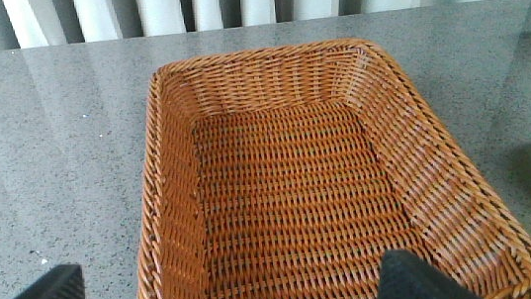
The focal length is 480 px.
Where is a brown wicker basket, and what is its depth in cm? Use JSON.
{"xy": [299, 161], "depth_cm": 45.3}
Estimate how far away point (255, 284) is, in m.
0.350
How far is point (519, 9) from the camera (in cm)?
69.3
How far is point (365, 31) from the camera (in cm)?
67.6
